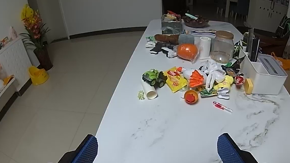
Input: gripper aperture needed for the orange ball at 187,51? A rough figure will do. Don't use digits.
Output: Eleven centimetres
Input: From this vantage point, how far off is the paper roll at 204,45? A rough figure will do. Don't use digits.
Output: Seventy-five centimetres
